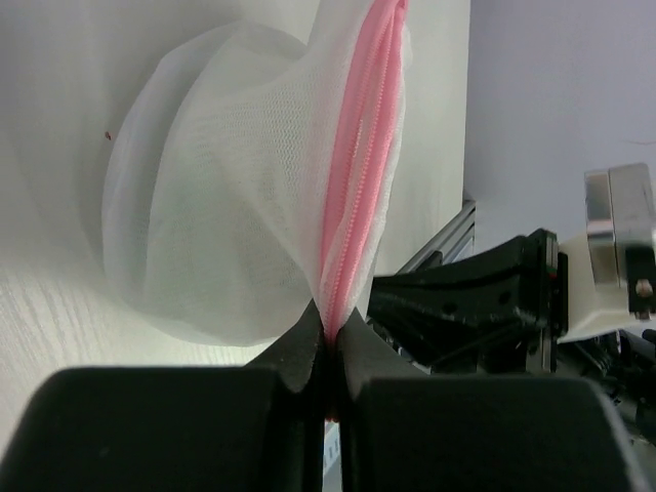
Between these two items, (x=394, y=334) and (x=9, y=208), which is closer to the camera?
(x=9, y=208)

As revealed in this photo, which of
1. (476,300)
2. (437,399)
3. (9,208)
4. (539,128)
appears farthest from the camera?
(539,128)

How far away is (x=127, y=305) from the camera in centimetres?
20.0

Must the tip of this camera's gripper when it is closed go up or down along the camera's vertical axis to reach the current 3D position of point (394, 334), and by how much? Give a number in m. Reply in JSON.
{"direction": "down", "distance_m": 0.038}

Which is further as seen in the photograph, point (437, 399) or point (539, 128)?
point (539, 128)

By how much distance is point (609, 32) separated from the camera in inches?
21.13

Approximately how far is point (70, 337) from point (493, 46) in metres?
0.671

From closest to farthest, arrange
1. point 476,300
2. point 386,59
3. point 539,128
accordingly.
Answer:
1. point 386,59
2. point 476,300
3. point 539,128

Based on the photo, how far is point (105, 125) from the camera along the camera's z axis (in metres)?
0.178

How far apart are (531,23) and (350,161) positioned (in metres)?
0.627

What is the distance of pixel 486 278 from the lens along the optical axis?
8.52 inches

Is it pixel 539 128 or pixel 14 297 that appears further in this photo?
pixel 539 128

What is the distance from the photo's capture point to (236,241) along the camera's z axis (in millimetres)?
173

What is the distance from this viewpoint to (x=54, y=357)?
0.574ft

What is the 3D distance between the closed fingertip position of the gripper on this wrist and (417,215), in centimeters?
38.6

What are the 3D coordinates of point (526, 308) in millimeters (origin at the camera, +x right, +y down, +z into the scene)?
(91, 28, 189)

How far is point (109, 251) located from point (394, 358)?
0.156 m

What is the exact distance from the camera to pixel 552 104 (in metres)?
0.607

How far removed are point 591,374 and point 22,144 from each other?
0.289m

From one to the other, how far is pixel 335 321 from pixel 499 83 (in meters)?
0.653

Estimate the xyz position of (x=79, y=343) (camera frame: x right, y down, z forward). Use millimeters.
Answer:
(-117, 44, 183)

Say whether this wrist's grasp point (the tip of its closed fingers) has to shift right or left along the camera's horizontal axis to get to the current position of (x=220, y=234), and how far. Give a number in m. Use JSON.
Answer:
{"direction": "left", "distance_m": 0.048}

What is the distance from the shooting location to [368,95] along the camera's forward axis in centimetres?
10.4

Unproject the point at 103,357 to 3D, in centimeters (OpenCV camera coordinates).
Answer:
(-11.2, 5.3, 19.3)

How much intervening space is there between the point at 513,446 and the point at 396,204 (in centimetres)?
43.1

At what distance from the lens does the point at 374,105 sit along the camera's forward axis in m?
0.104

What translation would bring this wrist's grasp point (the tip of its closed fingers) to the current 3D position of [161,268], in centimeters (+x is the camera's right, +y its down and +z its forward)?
(-8.2, -0.9, 4.7)
